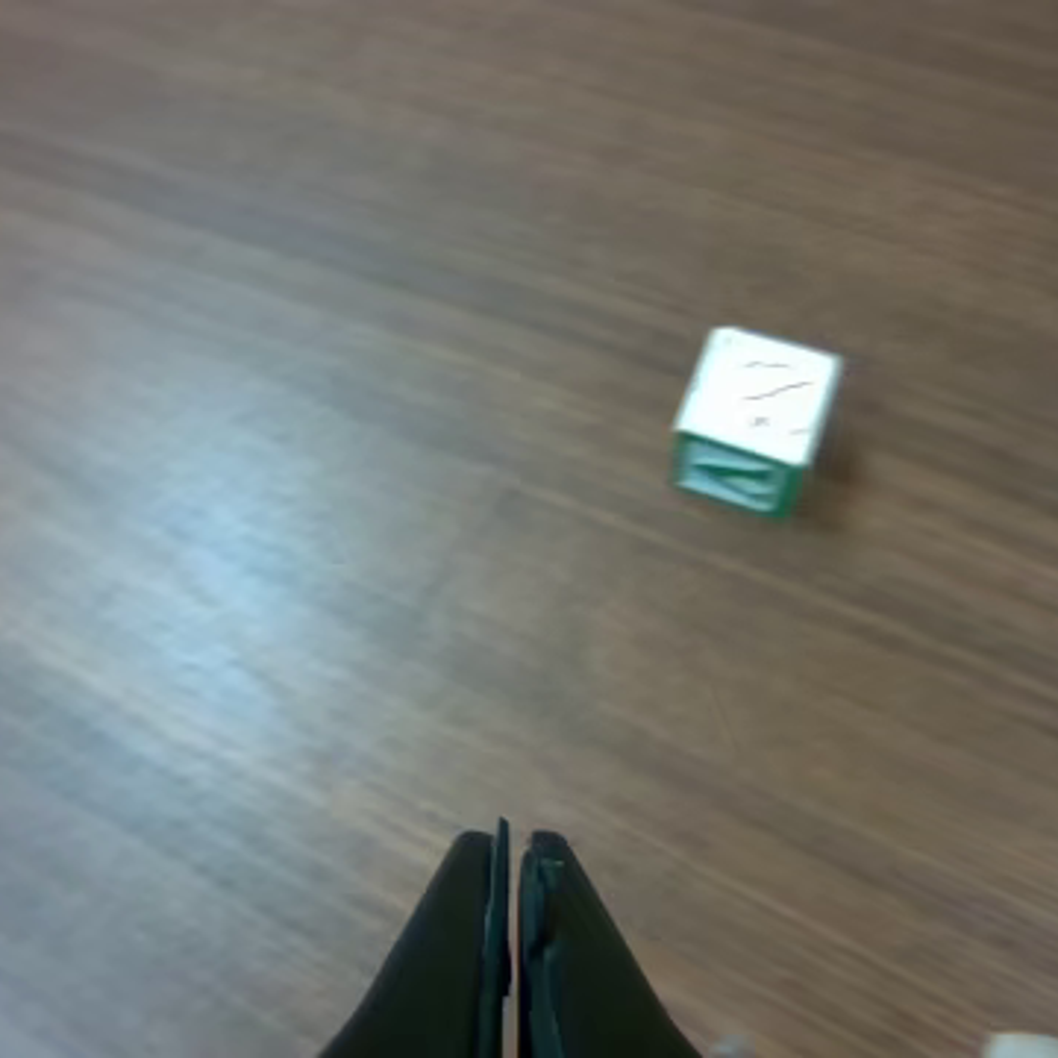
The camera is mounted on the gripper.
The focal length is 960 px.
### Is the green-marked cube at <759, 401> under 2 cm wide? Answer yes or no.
no

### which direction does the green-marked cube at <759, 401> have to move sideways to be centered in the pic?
left

